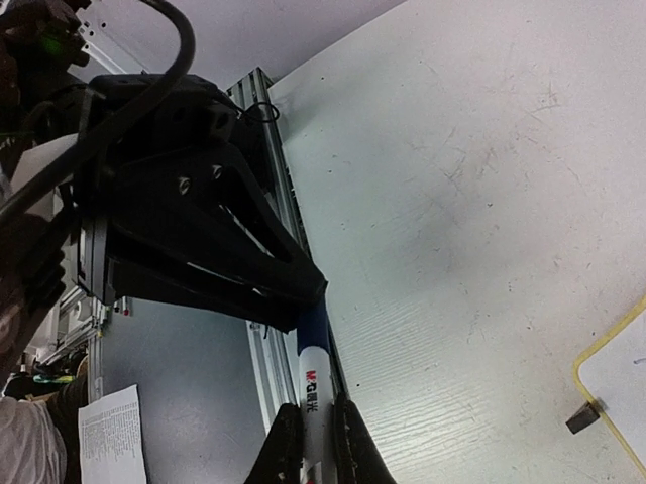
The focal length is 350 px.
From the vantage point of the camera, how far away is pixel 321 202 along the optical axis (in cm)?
44.0

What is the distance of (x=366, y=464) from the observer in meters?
0.061

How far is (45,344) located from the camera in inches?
29.35

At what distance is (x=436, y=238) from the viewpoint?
0.339 metres

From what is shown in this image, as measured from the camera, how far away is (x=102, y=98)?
3.67 inches

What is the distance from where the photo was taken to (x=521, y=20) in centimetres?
36.2

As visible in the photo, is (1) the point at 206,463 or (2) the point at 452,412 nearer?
(2) the point at 452,412

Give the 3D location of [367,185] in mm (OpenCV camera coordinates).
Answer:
(63, -70, 410)

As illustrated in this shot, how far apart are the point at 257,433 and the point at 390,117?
0.423 metres

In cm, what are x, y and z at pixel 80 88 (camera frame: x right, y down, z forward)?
(-12.0, -7.9, 13.7)

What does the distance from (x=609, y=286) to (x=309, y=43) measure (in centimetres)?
60.0

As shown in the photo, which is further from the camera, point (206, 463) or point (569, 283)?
point (206, 463)

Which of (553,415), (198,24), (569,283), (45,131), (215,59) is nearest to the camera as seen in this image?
(45,131)

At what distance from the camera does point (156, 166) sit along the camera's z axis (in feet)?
0.370

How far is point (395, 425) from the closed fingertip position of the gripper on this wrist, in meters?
0.243

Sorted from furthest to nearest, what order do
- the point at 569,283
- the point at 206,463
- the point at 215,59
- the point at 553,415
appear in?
the point at 215,59, the point at 206,463, the point at 569,283, the point at 553,415

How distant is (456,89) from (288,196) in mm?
265

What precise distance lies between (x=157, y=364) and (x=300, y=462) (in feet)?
1.682

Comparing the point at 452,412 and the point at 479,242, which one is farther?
the point at 479,242

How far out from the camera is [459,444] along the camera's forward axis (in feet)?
0.835

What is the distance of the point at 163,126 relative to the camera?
0.391ft

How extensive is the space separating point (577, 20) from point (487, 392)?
0.484 metres

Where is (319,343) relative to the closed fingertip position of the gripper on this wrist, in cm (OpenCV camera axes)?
(-0.1, -1.7, 2.1)

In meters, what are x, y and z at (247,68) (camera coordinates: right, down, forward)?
(-0.131, -0.338, 0.604)

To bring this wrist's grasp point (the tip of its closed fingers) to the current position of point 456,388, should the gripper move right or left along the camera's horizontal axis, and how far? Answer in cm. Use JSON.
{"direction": "right", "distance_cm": 12.4}

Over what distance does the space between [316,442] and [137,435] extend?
56.1cm

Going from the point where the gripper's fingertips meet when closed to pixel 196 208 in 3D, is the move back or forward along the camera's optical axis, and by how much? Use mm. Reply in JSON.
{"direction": "forward", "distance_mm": 20}
